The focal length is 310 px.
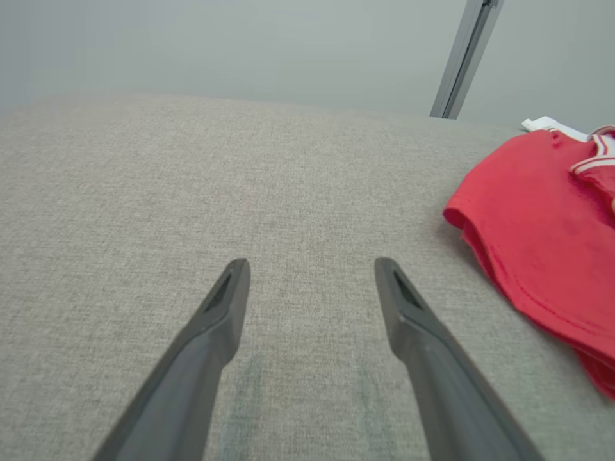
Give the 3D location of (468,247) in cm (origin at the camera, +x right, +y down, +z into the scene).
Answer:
(10.2, 1.1, 19.2)

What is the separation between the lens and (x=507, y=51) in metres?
0.59

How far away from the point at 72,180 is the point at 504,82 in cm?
74.4

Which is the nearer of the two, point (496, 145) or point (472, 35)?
point (496, 145)

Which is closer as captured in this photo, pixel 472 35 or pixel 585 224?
pixel 585 224

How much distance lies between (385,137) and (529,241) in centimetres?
17.6

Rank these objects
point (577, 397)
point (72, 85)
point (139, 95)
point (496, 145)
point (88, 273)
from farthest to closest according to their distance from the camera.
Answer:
1. point (72, 85)
2. point (139, 95)
3. point (496, 145)
4. point (88, 273)
5. point (577, 397)

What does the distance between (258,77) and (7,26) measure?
1.536 ft

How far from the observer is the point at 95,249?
0.581 ft

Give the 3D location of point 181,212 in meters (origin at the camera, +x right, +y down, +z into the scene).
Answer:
(-0.080, -0.012, 0.203)

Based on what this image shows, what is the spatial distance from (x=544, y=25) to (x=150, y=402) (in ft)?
2.61

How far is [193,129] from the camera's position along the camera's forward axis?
301mm

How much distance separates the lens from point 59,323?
5.65 inches

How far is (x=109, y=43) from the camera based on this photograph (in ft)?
1.94

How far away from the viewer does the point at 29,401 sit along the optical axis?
0.12m

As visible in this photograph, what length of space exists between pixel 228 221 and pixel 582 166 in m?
0.29

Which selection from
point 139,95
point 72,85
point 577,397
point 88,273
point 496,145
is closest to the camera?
point 577,397

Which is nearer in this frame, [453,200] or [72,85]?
[453,200]

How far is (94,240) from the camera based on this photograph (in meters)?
0.18

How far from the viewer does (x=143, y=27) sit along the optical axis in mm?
575

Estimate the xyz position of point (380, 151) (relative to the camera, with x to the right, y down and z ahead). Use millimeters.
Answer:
(66, -71, 283)

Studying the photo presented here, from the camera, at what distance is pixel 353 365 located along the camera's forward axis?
0.14 m

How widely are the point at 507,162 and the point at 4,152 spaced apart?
394 mm
